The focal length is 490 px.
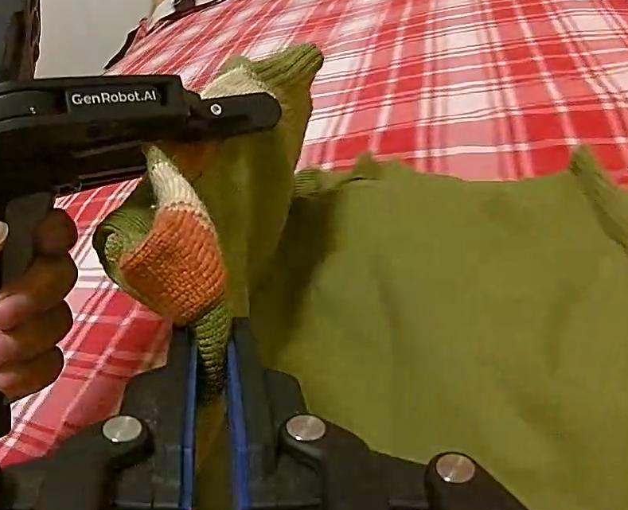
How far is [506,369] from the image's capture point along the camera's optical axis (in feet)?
0.715

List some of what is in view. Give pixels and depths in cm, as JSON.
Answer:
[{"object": "red plaid bed", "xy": [598, 69], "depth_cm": 39.9}, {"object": "small green knitted sweater", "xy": [462, 291], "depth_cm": 26.2}]

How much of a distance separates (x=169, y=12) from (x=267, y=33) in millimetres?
664

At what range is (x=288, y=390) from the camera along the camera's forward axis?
0.322 ft

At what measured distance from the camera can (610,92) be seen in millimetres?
367

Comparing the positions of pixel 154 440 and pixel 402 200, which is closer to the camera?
pixel 154 440

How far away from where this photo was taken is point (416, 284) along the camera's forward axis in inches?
10.72

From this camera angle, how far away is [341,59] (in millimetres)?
624

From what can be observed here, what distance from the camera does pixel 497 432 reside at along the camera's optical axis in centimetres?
19.7

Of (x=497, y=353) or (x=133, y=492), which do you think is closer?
(x=133, y=492)

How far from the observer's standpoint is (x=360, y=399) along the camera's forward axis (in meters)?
0.235

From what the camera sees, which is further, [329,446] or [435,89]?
[435,89]

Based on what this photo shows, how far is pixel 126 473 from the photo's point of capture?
7.0cm

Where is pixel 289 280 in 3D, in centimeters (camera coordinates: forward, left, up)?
(30.3, 1.5, -1.6)

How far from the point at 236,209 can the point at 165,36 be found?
1.269 m

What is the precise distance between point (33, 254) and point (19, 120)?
6.1cm

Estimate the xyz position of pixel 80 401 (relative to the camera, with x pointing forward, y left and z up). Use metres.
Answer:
(0.296, 0.153, -0.104)
